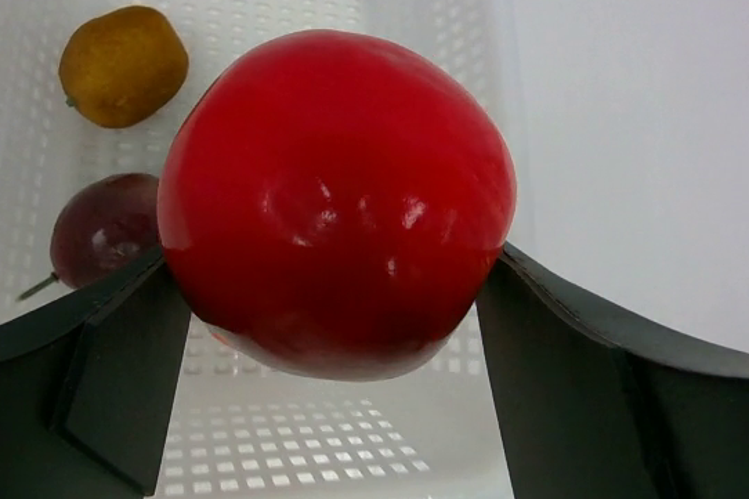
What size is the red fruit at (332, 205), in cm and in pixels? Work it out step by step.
Actual span ≈ 7.2 cm
Edges: (249, 351), (418, 55)
Span in pixels = √((418 - 249)² + (351 - 55)²) = 341 px
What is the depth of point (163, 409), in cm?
11.9
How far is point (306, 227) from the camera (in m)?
0.10
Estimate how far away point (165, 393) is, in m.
0.12
